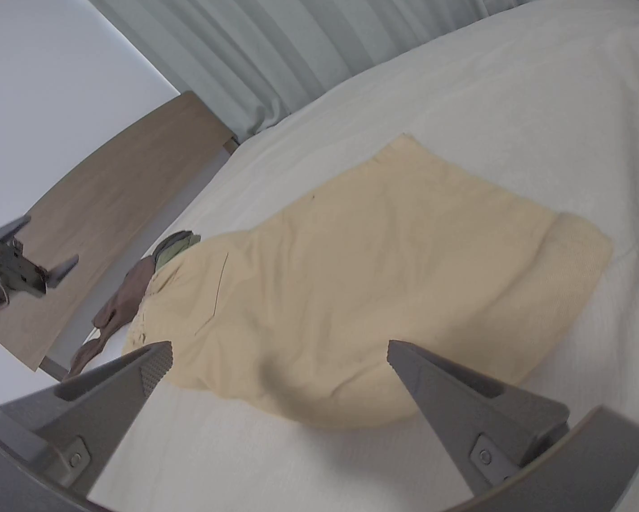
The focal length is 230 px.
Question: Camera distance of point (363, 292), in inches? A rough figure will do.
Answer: Roughly 6 inches.

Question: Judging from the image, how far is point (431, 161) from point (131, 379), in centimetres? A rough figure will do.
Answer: It's about 27 centimetres.

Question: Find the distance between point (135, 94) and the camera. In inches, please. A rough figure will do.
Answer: Roughly 31 inches.

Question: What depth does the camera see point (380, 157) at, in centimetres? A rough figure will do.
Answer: Roughly 26 centimetres.

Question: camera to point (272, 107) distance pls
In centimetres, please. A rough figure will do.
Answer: 105 centimetres.

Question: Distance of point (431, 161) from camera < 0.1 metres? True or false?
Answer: False.

